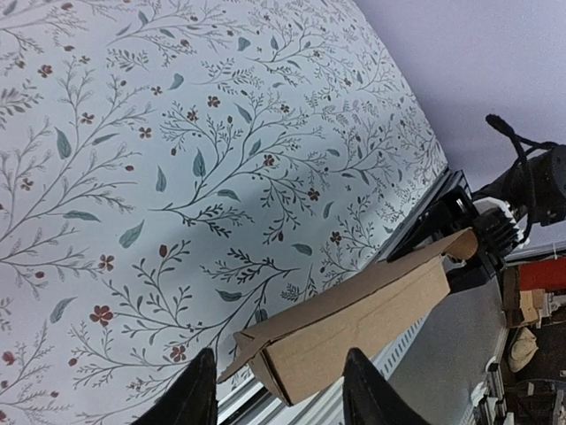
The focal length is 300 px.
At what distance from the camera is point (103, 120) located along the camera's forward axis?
254 millimetres

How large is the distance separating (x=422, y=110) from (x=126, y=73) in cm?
69.8

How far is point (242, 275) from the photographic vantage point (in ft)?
0.99

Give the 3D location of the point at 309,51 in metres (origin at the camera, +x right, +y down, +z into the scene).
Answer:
(0.050, -0.264, 0.463)

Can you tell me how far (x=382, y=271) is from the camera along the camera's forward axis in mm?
269

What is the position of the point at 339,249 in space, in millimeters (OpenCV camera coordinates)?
(77, 53, 384)

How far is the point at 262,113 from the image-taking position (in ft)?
1.21

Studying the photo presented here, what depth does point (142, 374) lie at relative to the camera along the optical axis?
220 millimetres

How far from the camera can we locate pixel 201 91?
1.068ft

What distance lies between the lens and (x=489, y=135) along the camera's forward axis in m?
0.60

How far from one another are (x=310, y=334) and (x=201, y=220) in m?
0.16

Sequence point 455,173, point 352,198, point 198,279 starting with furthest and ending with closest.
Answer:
point 455,173
point 352,198
point 198,279

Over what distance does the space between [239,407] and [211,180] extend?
9.38 inches

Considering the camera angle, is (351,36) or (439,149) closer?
(351,36)

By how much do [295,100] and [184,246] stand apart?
25.8cm

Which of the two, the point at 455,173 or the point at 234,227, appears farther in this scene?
the point at 455,173

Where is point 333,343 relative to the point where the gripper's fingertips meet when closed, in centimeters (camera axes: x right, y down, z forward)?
(3.7, 4.1, 10.2)

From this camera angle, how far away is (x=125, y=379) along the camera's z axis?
21.0 centimetres

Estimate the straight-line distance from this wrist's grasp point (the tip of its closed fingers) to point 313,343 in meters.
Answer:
0.11

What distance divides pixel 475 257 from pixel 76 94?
0.42m

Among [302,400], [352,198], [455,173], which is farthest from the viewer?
[455,173]

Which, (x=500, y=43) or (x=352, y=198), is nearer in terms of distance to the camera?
(x=352, y=198)

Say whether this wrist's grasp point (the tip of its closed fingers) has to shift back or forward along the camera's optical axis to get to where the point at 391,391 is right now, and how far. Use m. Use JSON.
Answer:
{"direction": "back", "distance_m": 0.027}

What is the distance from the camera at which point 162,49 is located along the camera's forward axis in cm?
30.8

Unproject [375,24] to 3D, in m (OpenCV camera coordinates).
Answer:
(0.257, -0.496, 0.685)

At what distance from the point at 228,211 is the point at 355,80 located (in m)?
0.38

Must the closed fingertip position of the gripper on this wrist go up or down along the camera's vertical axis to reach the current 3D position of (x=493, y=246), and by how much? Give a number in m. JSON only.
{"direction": "up", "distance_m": 0.023}
